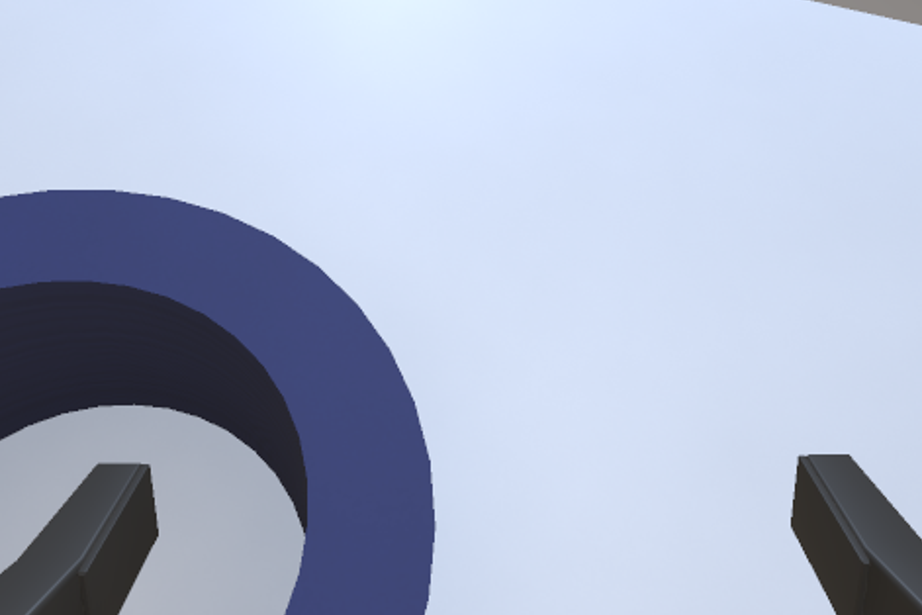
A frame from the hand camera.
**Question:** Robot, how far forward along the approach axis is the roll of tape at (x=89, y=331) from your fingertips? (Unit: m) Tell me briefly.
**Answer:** Approximately 0.026 m.

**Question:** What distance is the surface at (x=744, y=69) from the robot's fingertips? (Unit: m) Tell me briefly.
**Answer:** Around 0.172 m, I'd say.

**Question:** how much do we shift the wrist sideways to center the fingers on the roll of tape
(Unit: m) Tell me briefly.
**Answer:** Roughly 0.067 m left for the roll of tape.

